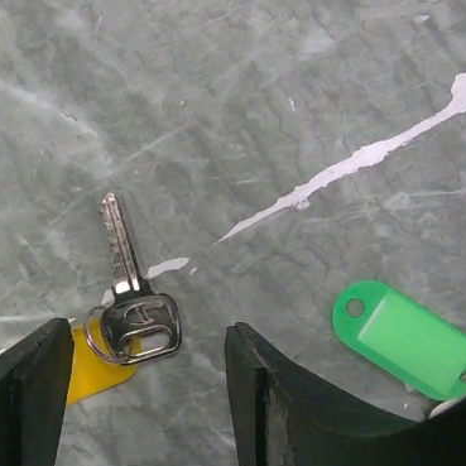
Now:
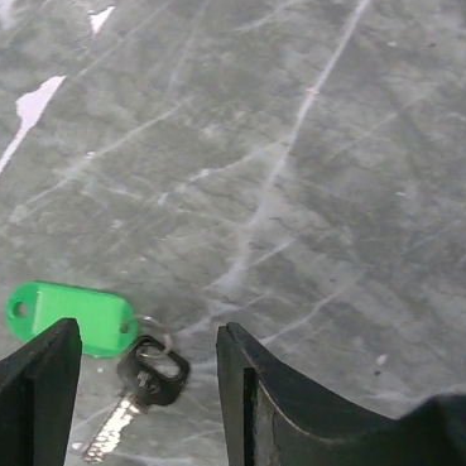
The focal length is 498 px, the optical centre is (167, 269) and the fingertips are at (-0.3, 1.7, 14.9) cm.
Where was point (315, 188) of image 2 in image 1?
out of view
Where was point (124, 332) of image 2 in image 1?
[462, 381]
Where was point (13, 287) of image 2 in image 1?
[353, 278]
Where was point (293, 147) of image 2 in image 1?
out of view
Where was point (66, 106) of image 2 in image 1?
out of view
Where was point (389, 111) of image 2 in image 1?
out of view
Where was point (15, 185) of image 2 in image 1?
[410, 168]
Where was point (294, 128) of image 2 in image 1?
out of view
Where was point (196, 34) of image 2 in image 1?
out of view
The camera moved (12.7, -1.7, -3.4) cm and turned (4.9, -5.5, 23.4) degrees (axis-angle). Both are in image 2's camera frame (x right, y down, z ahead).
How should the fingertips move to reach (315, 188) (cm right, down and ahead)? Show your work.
Match in image 1: out of view, so can't triangulate
Estimated depth ≈ 16.5 cm
Right of the camera = (x − centre x) × depth / focal length = (315 − 167) × 16.5 / 498 = 4.9 cm
Down from the camera = (y − centre y) × depth / focal length = (188 − 269) × 16.5 / 498 = -2.7 cm
Offset = (right, down, depth) − fingertips = (4.9, -2.7, 16.5) − (-0.3, 1.7, 14.9) = (5.2, -4.4, 1.6) cm
Between the fingers? no
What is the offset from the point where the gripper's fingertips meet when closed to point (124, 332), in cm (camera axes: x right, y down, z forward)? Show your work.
Match in image 1: (462, 381)
Lens distortion: small
Without the rotation = (462, 381) rotated by (-4.9, 5.5, -23.4) degrees = (566, 286)
Disparity in x = 566 − 124 = 442 px
Pixels from centre = 566 − 167 = 399 px
Depth = (focal length × move right − pixels from centre × move ahead) / disparity = (498 × 12.7 − 399 × (-3.4)) / 442 = (6324.6 − (-1356.6)) / 442 = 7681.2 / 442 = 17.4 cm
Right of the camera = (x − centre x) × depth / focal length = (124 − 167) × 17.4 / 498 = -1.5 cm
Down from the camera = (y − centre y) × depth / focal length = (332 − 269) × 17.4 / 498 = 2.2 cm
Offset = (right, down, depth) − fingertips = (-1.5, 2.2, 17.4) − (-0.3, 1.7, 14.9) = (-1.2, 0.5, 2.5) cm
Between the fingers? no
